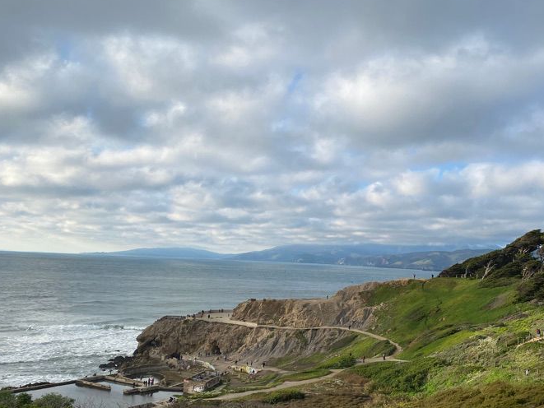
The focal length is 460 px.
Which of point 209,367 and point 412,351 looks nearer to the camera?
point 412,351

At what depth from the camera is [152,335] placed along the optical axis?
3105 inches

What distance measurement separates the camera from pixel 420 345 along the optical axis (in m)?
51.0

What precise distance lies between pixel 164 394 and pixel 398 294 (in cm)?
4236

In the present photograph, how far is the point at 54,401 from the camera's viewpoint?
2888 centimetres

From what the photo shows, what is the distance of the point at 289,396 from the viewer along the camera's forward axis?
32519 mm

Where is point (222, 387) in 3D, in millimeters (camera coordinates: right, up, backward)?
(-5226, -20198, -51171)

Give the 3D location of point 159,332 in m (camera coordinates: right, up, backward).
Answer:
(-18.45, -21.65, -79.19)

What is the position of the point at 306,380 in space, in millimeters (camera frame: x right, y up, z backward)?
(3576, -17697, -45558)

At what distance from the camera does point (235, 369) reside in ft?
204

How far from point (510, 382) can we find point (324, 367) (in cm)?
3037

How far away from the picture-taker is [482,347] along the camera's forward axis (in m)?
36.8

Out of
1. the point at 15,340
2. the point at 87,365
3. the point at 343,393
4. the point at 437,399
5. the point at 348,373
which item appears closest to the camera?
the point at 437,399

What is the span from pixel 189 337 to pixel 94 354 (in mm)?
14453

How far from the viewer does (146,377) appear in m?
60.5

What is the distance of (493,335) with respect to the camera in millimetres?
40157

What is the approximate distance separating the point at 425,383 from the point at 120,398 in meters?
29.8

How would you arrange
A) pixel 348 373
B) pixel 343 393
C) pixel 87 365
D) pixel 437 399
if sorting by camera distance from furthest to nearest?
pixel 87 365
pixel 348 373
pixel 343 393
pixel 437 399

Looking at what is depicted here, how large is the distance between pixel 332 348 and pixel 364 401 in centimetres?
3679

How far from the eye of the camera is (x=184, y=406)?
591 inches

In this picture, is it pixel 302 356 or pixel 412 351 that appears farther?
pixel 302 356

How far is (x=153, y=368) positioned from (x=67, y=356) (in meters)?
13.5

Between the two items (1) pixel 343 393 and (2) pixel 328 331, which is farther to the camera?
(2) pixel 328 331
